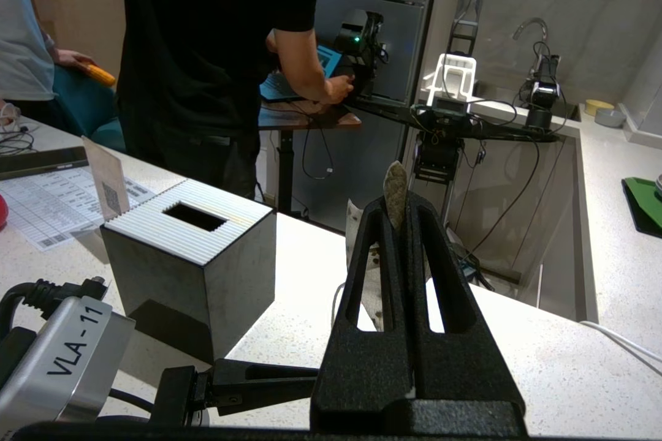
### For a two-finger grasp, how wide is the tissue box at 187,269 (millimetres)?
218 millimetres

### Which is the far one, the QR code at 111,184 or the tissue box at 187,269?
the QR code

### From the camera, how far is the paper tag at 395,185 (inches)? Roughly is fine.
5 inches

